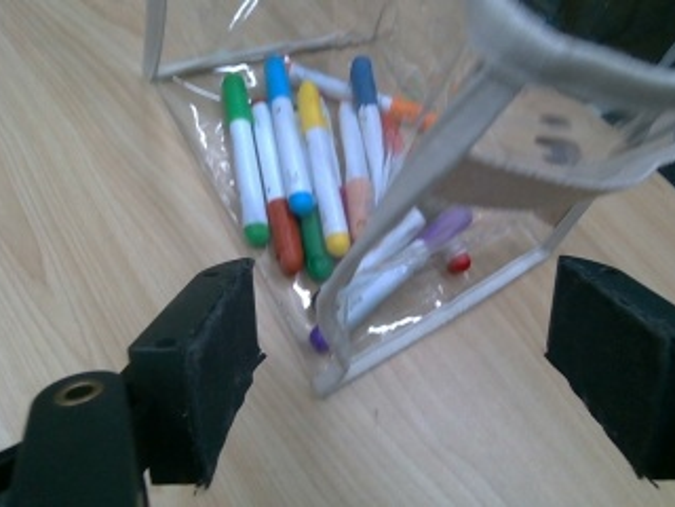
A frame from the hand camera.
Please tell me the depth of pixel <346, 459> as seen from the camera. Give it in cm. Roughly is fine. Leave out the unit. 23
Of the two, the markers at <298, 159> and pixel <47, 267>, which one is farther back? markers at <298, 159>
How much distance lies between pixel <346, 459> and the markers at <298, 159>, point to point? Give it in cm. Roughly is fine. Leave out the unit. 18
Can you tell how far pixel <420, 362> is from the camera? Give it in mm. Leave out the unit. 267
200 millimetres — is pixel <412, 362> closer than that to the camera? no
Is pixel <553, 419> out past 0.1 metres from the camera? yes
